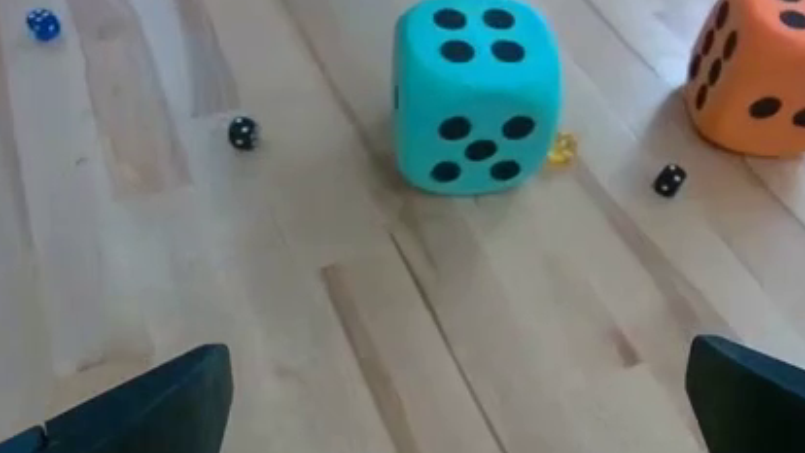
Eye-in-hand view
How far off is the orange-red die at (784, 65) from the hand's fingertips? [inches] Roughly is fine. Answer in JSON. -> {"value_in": 13}
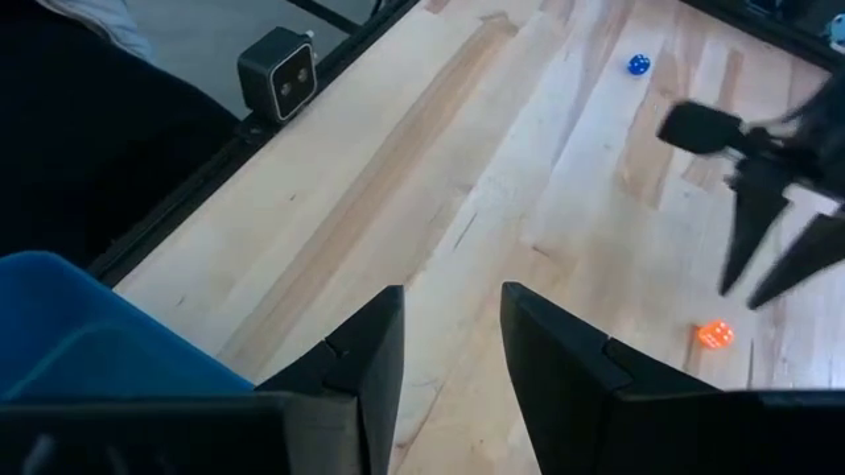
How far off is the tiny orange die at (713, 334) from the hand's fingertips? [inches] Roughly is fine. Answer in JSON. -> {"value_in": 10}
